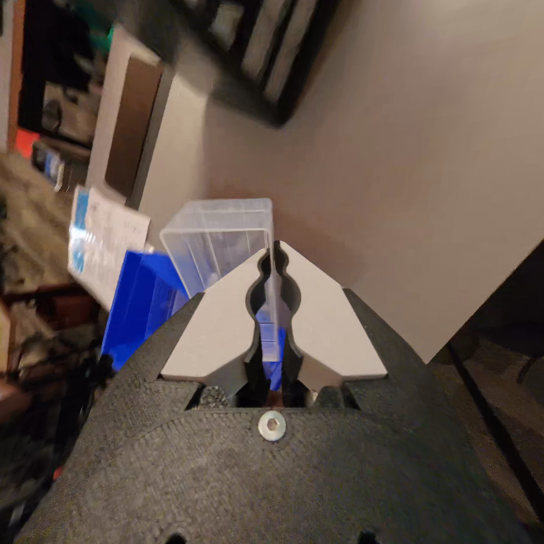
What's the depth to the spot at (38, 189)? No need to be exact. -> ~237 cm
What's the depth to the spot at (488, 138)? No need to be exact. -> ~24 cm
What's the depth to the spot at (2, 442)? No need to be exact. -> ~122 cm
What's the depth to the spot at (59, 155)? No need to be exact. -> ~151 cm
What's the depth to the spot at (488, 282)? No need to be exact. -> ~25 cm
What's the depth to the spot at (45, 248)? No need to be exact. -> ~250 cm
